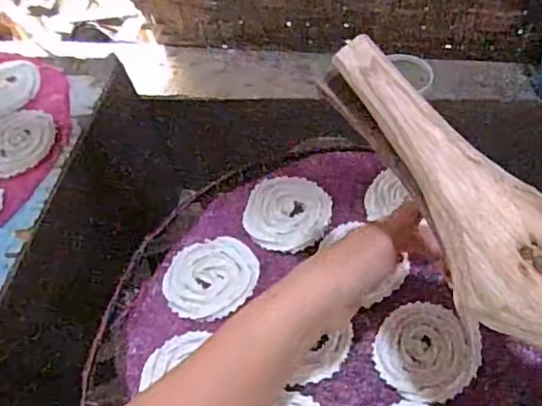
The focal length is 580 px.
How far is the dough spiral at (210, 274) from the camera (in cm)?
49.4
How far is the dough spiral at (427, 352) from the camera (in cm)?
44.2
